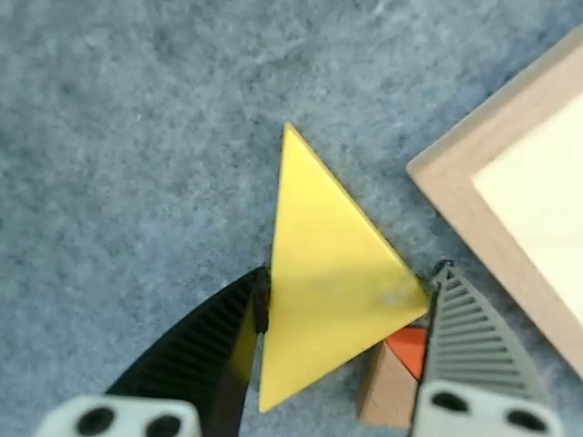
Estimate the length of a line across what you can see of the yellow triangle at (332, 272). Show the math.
True size ~ 4.0 cm
Edge pixels: (272, 267), (417, 280)
Apparent size = sqrt((417 - 272)**2 + (280 - 267)**2) = 146 px
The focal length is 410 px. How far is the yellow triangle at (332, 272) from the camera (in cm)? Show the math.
Distance from the camera = focal length * true size / apparent size = 410 * 4.0 / 146 = 11.2 cm
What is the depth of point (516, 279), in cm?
11.5
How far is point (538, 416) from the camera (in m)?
0.070
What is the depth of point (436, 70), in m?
0.099
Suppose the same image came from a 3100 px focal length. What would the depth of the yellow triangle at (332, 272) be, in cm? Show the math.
Distance from the camera = focal length * true size / apparent size = 3100 * 4.0 / 146 = 84.9 cm
